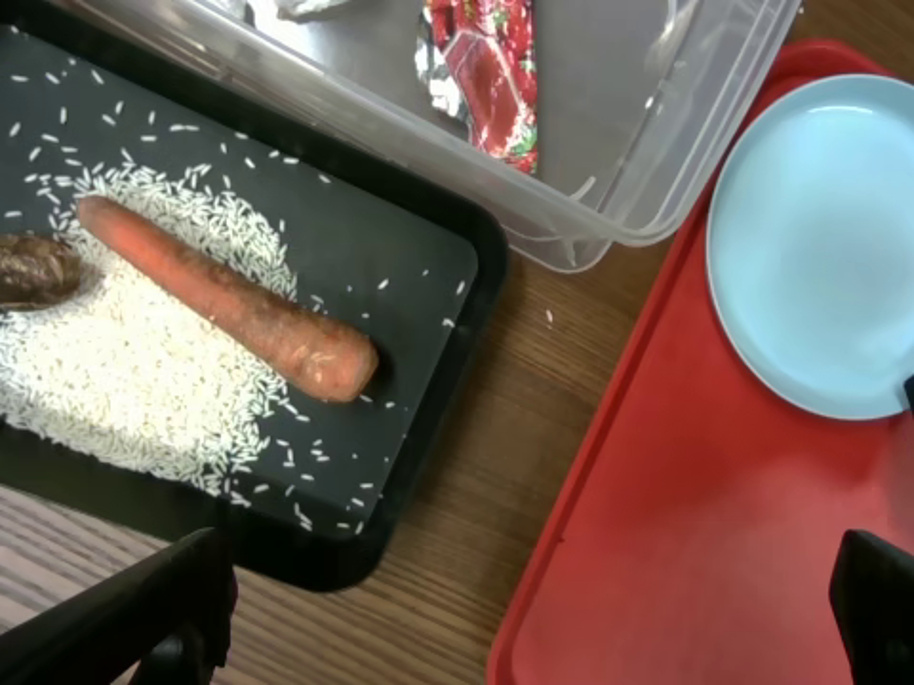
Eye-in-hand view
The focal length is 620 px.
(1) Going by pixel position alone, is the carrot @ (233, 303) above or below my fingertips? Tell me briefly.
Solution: The carrot @ (233, 303) appears above the fingertips in the 2D image.
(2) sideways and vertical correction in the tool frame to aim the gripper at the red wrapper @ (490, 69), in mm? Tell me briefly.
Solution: Move the gripper 23 mm left and 61 mm up.
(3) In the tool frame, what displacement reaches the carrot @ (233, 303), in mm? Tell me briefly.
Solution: Shift 132 mm left, 29 mm down and 176 mm forward.
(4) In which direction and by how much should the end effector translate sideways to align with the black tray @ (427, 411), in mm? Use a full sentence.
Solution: The side-to-side move that centers the gripper on the black tray @ (427, 411) is 54 mm left.
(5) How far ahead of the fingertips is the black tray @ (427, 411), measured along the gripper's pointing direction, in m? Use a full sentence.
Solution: The approach-axis offset between the TCP and the black tray @ (427, 411) is 0.190 m.
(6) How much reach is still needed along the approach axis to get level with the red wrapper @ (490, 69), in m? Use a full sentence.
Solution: The fingertips would draw level with the red wrapper @ (490, 69) after a forward move of 0.251 m.
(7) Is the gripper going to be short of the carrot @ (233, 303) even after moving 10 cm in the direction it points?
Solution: Yes.
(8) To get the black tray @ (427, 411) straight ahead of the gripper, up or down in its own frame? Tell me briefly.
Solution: Go down.
